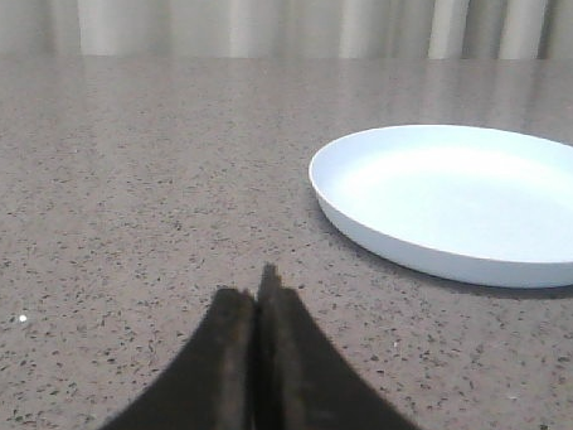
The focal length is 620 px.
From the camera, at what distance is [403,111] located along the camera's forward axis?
53.9cm

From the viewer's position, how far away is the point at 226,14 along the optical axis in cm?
70.9

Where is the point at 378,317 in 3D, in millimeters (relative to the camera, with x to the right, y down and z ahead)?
(38, 43, 264)

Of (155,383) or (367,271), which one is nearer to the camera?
(155,383)

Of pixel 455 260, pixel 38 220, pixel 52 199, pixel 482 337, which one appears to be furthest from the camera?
pixel 52 199

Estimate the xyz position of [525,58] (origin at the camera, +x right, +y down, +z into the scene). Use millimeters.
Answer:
(285, -186, 748)

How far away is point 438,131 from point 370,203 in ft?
0.34

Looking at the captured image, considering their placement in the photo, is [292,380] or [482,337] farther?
[482,337]

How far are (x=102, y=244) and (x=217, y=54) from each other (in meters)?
0.47

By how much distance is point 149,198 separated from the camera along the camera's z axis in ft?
1.18

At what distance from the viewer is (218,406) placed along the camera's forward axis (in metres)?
0.08

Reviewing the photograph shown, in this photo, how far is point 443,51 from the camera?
73.3 cm

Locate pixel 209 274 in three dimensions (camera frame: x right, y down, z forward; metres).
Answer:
(-0.036, 0.028, 0.289)

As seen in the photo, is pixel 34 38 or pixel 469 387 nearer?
pixel 469 387

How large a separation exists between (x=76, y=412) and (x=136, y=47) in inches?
23.07

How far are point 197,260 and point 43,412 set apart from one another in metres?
0.11

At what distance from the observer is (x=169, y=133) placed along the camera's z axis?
1.534 ft

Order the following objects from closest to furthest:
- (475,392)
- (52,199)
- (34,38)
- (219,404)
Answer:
(219,404)
(475,392)
(52,199)
(34,38)

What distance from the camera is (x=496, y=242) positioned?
327 mm

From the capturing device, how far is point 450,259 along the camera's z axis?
0.28 metres

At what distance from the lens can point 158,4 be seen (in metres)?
0.71

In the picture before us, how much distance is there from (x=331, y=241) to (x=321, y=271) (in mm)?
31

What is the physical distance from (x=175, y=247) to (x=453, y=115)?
0.32 m
